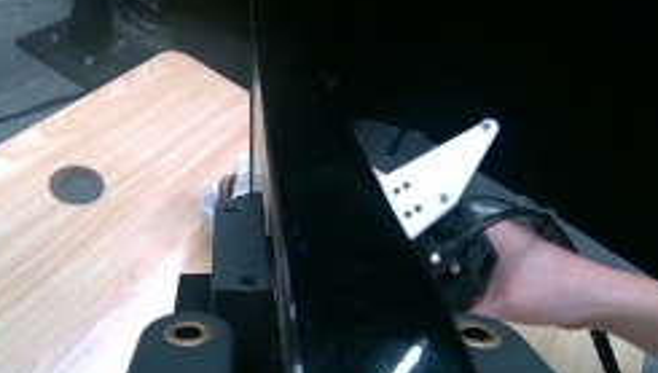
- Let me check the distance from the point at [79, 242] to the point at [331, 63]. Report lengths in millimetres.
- ~1030 mm
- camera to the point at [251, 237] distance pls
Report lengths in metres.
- ~0.098 m
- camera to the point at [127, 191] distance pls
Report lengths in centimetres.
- ~51.5 cm
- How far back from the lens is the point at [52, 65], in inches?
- ~62.0 in
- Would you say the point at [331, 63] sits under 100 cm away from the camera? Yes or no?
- no
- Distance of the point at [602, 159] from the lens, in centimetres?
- ~126.0 cm
